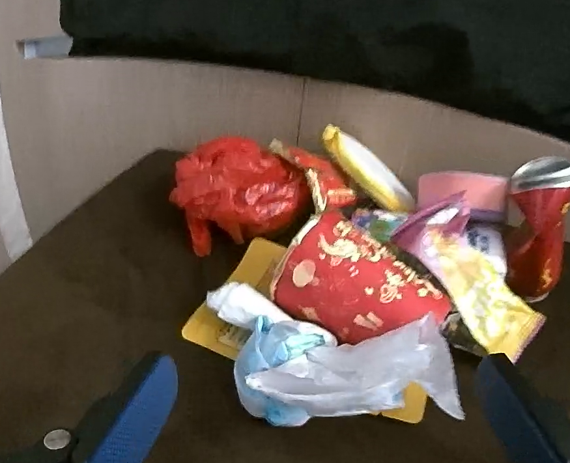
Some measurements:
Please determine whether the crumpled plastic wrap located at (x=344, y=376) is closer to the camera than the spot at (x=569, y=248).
Yes
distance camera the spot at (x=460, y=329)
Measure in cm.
21.0 centimetres
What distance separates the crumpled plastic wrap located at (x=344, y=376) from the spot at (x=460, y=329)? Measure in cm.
9.8 centimetres
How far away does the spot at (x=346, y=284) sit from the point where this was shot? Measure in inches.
7.5 inches
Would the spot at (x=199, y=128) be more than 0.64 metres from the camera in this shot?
No
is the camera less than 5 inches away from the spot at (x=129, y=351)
No
